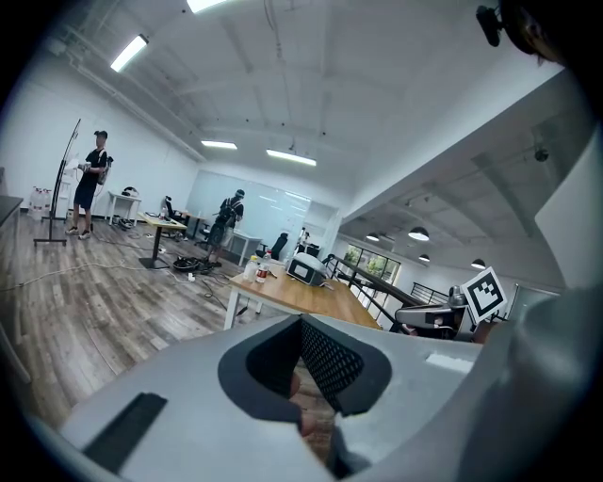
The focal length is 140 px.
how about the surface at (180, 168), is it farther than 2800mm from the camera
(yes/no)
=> yes
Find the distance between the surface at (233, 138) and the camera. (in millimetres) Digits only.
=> 3841
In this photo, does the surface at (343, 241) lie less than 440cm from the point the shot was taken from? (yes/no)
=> no
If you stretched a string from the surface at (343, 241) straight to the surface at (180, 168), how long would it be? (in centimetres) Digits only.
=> 728
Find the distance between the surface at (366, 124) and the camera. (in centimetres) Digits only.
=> 228
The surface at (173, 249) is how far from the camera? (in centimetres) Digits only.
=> 257
